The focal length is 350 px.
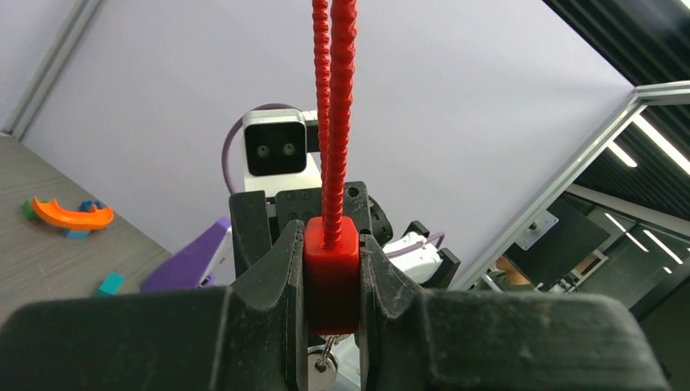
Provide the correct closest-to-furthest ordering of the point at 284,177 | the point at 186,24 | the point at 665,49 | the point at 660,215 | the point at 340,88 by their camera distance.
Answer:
the point at 340,88 < the point at 284,177 < the point at 186,24 < the point at 665,49 < the point at 660,215

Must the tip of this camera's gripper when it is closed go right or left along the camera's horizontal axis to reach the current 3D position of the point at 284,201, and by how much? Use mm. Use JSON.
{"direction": "left", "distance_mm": 37}

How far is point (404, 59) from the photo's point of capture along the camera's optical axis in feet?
2.464

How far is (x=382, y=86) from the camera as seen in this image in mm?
763

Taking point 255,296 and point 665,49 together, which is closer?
point 255,296

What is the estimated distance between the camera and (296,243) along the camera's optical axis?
0.393 ft

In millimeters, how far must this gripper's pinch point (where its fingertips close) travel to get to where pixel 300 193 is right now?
96

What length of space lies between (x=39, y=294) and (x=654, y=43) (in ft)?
10.826

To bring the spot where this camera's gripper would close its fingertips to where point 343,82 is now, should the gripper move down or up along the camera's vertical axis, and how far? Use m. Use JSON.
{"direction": "up", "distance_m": 0.043}

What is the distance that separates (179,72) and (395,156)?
512mm

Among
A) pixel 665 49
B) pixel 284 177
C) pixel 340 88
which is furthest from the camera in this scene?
pixel 665 49

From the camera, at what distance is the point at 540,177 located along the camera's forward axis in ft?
2.616

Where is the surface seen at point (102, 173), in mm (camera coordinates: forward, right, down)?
(810, -563, -54)

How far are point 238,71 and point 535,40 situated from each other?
63.9 cm

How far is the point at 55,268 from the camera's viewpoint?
1.888ft

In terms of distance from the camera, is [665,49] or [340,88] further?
[665,49]

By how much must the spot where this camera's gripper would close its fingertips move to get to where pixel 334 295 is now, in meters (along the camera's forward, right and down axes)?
(-0.036, 0.000, 0.014)

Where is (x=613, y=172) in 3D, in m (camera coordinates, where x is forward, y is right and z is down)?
(4.375, 3.384, -0.302)

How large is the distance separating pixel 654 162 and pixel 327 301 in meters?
4.761

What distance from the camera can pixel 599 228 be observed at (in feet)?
2.823

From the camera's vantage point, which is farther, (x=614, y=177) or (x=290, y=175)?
(x=614, y=177)

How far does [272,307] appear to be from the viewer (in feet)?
0.218

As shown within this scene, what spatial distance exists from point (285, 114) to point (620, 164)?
16.633 ft

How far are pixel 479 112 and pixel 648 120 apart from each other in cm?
344.9

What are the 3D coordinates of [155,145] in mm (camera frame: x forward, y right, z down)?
(796, -433, -116)

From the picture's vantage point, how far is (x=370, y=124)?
780 mm

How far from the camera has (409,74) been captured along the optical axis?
2.484 ft
